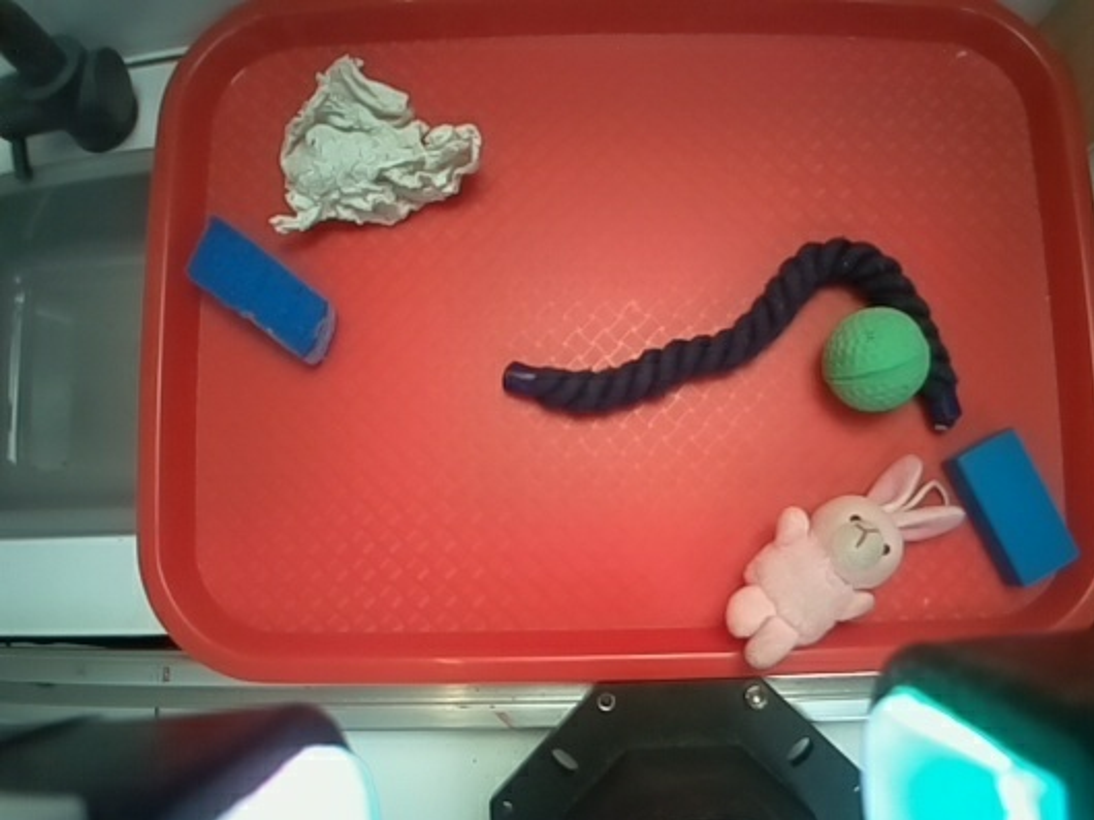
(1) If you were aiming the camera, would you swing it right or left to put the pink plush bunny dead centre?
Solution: Right.
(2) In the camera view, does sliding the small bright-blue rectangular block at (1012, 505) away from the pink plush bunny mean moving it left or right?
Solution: Right.
